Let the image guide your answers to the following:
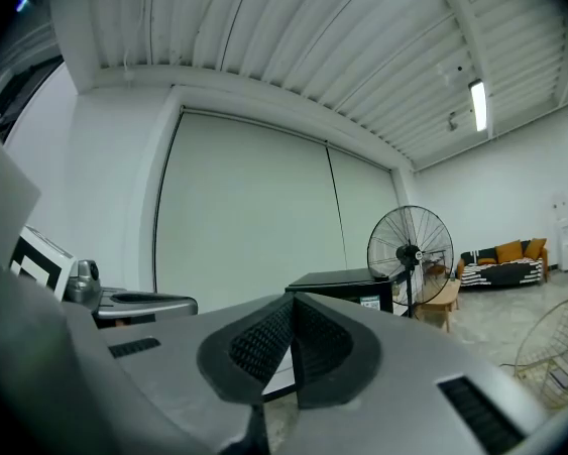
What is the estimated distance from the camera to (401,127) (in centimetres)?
182.0

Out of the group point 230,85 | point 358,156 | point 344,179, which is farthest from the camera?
point 358,156

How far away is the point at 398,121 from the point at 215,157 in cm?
265.8

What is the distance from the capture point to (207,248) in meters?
1.106

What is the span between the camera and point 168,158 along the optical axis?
1.080 metres

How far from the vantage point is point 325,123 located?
5.417 ft

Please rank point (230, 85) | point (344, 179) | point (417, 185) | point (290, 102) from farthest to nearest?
point (417, 185)
point (344, 179)
point (290, 102)
point (230, 85)

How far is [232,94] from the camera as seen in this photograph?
1182 millimetres

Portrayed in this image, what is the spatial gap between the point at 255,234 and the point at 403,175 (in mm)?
3123

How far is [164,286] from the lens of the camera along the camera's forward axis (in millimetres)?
929

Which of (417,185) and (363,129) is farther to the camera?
(417,185)

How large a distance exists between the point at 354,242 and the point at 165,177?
6.719 feet

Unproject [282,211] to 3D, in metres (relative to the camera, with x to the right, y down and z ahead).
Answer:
(-0.010, -0.152, 1.427)

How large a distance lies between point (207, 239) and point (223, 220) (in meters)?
0.197

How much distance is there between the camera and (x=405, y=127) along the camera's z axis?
1.801 m

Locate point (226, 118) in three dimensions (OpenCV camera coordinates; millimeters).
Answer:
(-631, -1150, 1367)

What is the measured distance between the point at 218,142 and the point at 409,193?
3317 millimetres

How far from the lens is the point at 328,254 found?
1.544m

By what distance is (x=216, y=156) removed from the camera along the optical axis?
4.128ft

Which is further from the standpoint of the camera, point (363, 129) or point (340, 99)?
point (363, 129)

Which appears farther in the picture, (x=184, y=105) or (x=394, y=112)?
(x=394, y=112)

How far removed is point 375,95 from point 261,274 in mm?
2468

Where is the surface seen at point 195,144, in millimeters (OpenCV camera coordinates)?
(-825, -745, 1193)
